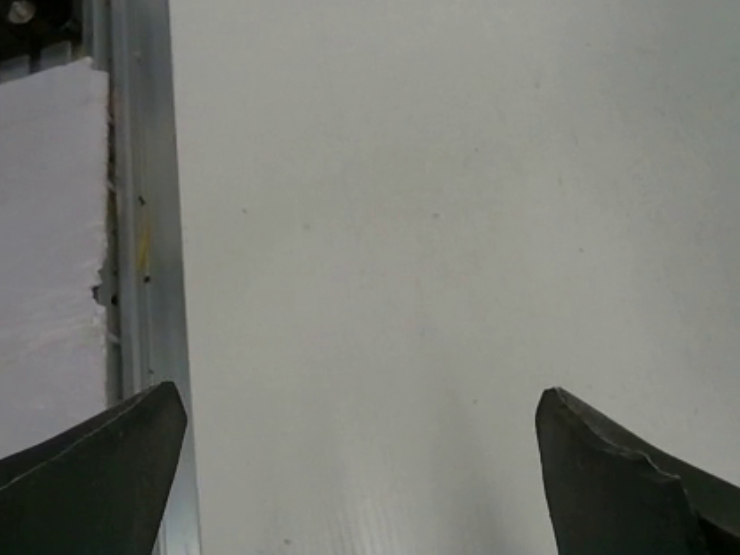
Is the surface at 158,327 located more distant from the camera compared to the surface at 479,338? yes
How far is the surface at 500,258 from where the picture was taken? about 0.327 m
Which one is less deep in the scene, the surface at 733,124 or the surface at 583,444? the surface at 583,444
Depth to the surface at 649,296, please. about 0.303 m
Find the distance between the surface at 583,444 and the surface at 733,124. about 0.271 m
